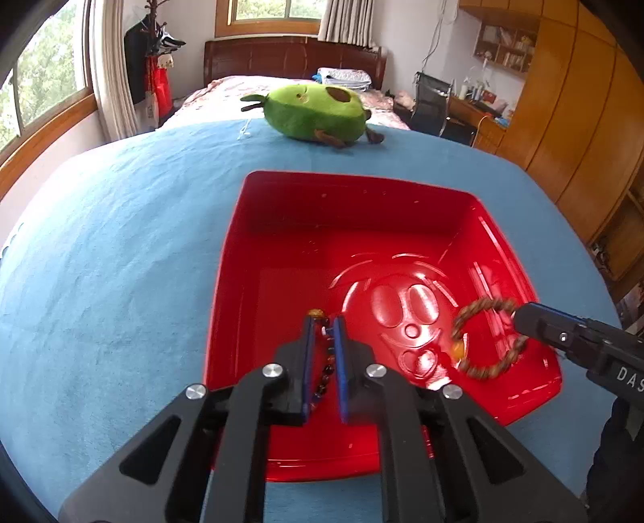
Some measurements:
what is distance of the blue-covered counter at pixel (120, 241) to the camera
8.3 in
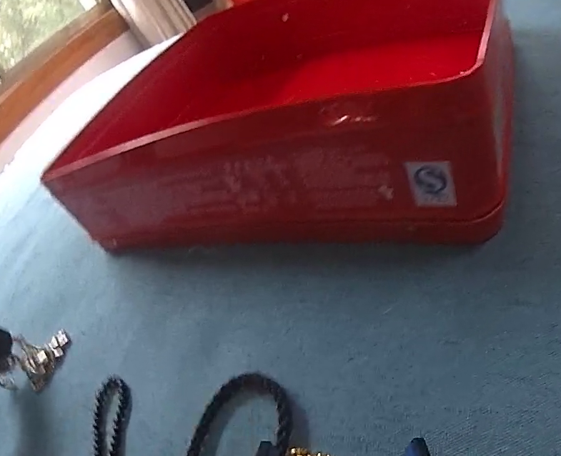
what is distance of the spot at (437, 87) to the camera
4.6 in
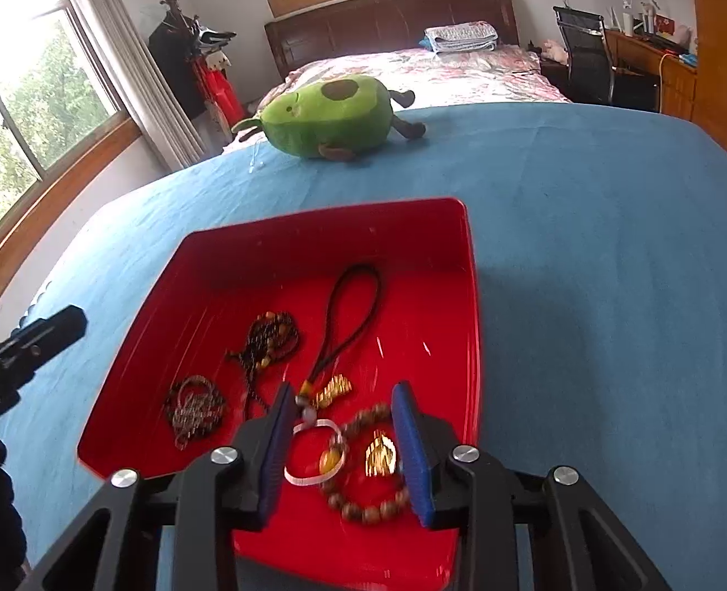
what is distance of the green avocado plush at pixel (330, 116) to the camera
15.1 in
